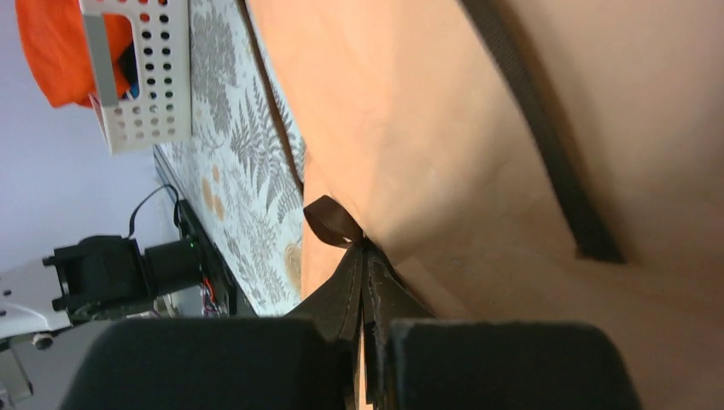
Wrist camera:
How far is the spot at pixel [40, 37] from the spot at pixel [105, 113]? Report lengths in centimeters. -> 10.4 cm
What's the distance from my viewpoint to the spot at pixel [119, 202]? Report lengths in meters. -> 0.680 m
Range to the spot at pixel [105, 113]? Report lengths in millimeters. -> 342 mm
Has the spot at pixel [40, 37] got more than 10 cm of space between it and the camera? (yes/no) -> yes
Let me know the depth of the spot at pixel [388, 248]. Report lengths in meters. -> 0.128 m
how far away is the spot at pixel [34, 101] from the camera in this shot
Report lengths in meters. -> 0.529 m
